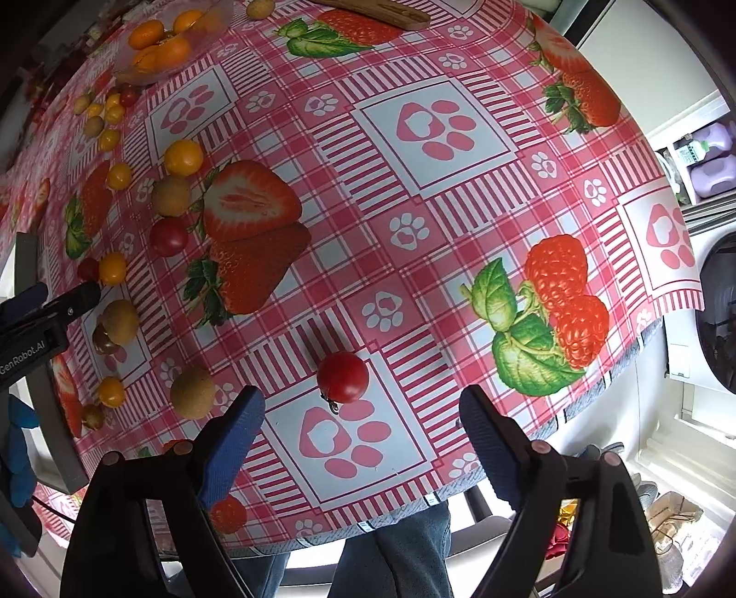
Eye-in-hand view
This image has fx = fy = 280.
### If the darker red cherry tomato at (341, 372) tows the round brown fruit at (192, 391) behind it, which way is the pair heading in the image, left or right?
right

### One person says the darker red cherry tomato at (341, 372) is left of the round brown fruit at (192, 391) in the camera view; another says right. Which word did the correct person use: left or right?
right

